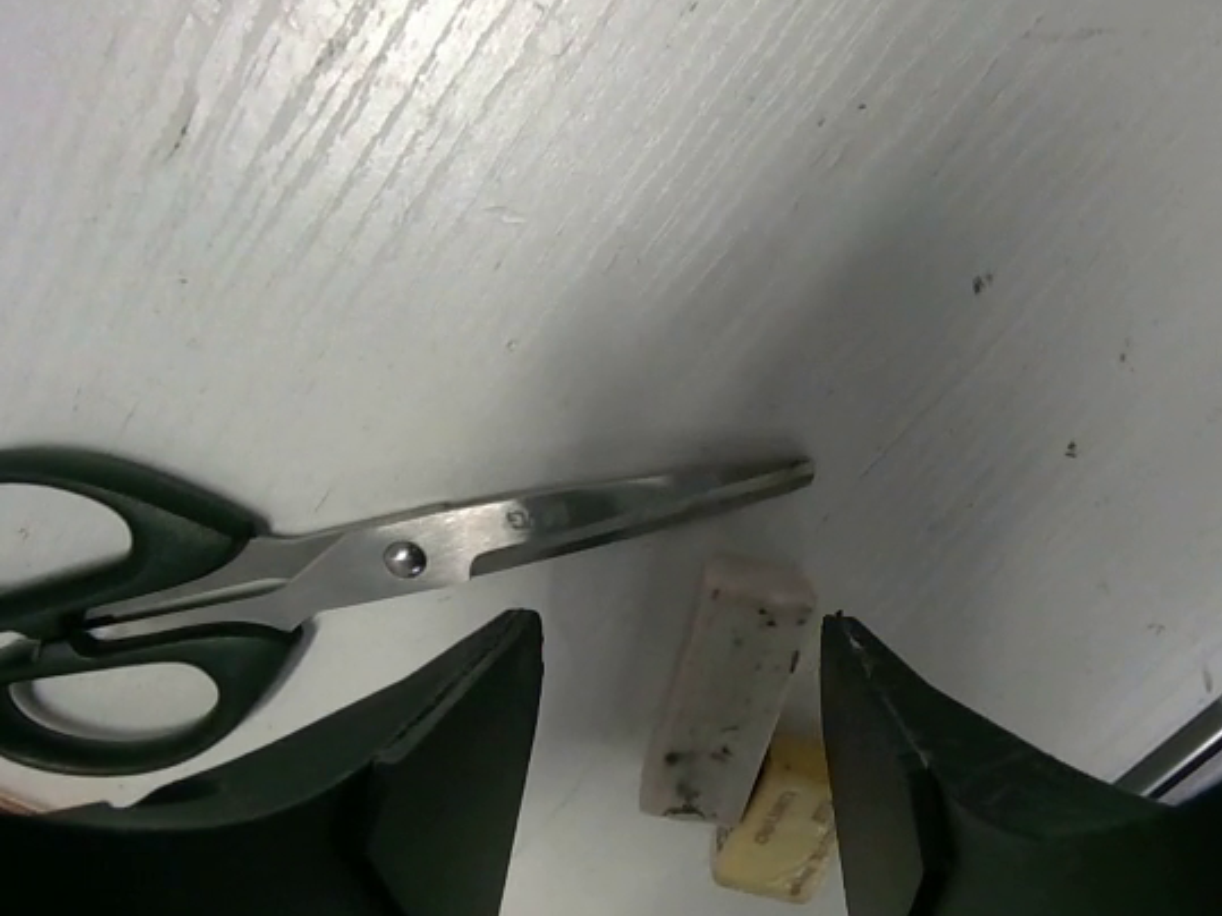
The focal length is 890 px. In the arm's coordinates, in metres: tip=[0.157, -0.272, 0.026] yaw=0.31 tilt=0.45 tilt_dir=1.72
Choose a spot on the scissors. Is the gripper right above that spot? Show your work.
Scissors: at (218, 595)
Where the gripper would land: (673, 589)
Error right in the picture ≈ -0.079 m
Error up in the picture ≈ 0.004 m
Picture right, in the arm's axes = (cos(yaw), sin(yaw)) = (cos(0.31), sin(0.31)) = (0.952, 0.305)
Picture up, in the arm's axes = (-sin(yaw), cos(yaw)) = (-0.305, 0.952)
Move = error right · picture right + error up · picture up = -0.079 · (0.952, 0.305) + 0.004 · (-0.305, 0.952) = (-0.076, -0.020) m
Goal = tip + move = (0.157, -0.272) + (-0.076, -0.020) = (0.081, -0.292) m
Length of the move = √((-0.076)² + (-0.020)²) = 0.079 m
Lined up (within 0.02 m)? 0.079 ≥ 0.02, so no
